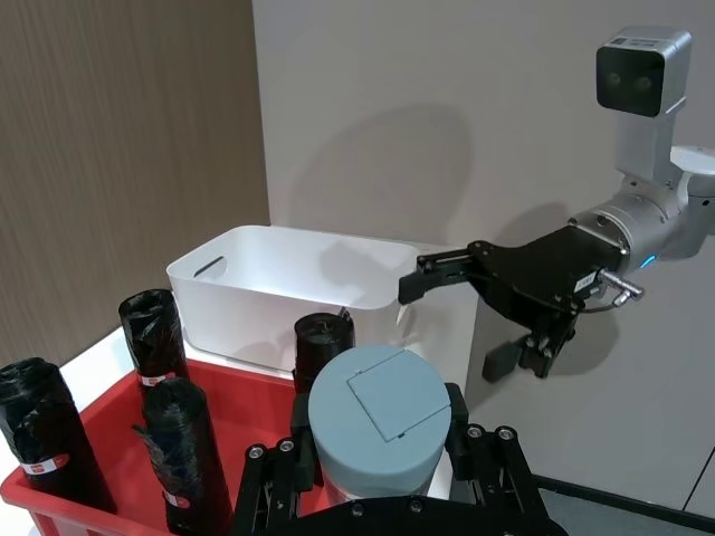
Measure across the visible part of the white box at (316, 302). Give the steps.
Physical span ≈ 27.8 cm
Opposite edges: (171, 284), (397, 313)
Span in the image = √((397 - 171)² + (313 - 284)²) = 228 px
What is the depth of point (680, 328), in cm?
89.8
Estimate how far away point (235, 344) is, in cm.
55.3
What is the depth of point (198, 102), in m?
0.74
